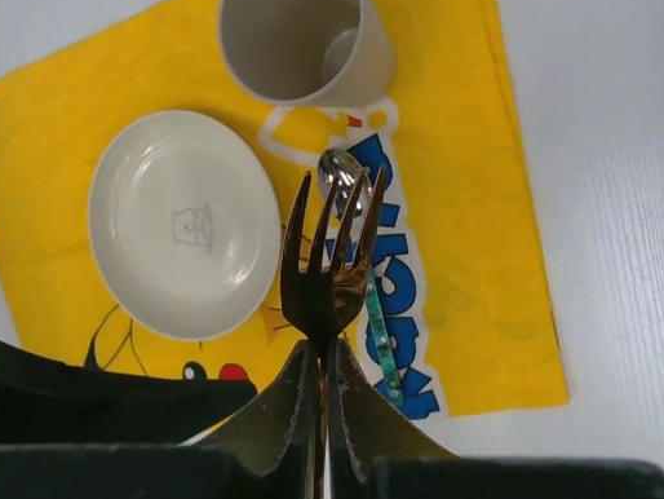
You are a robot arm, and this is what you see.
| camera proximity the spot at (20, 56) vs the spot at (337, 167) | spot at (337, 167) |
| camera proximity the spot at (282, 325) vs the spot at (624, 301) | spot at (624, 301) |
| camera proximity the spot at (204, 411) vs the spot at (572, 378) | spot at (204, 411) |
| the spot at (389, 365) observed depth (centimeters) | 40.9 |
